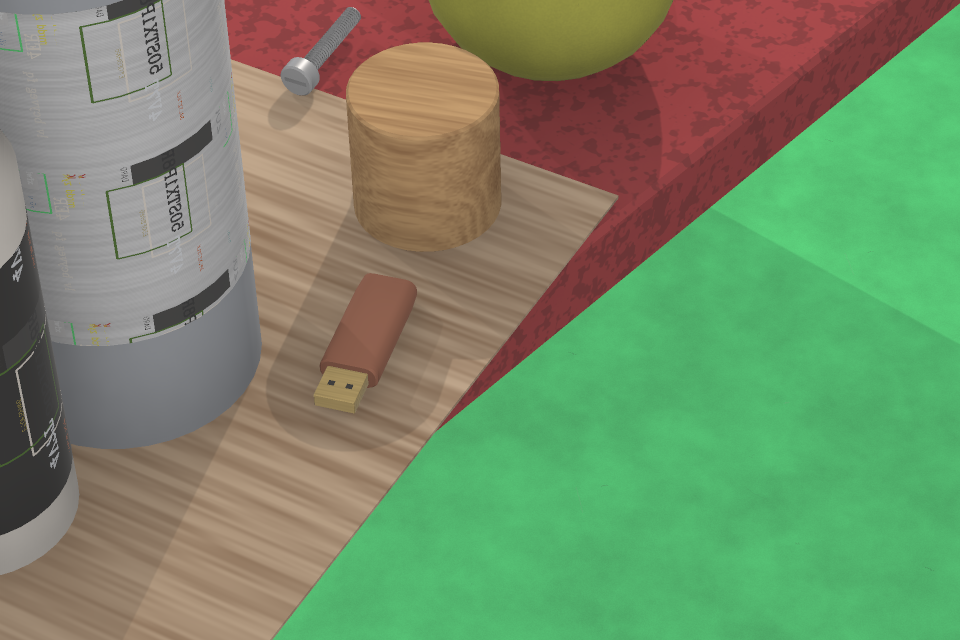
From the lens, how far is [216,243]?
0.691m

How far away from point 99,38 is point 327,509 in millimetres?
151

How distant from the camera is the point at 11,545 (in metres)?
0.683

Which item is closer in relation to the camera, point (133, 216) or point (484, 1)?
point (133, 216)

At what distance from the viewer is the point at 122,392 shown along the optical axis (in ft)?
2.314

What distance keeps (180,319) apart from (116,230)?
4.0 cm

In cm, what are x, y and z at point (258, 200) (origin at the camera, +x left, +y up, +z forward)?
(6.7, 3.6, 79.3)

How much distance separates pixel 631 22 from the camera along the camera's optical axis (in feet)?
2.614

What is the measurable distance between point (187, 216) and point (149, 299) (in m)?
0.026

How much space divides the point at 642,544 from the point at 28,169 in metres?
1.111

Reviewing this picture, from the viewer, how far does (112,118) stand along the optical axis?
641 mm

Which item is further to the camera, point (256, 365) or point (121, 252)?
point (256, 365)

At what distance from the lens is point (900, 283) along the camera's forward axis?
189.8 centimetres

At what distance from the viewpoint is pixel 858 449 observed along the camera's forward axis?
5.844 ft

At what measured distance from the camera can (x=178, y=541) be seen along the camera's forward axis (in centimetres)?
69.6

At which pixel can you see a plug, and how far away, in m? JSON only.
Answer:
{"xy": [364, 341], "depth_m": 0.737}

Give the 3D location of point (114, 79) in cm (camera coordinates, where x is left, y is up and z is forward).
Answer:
(8.8, 5.8, 63.3)
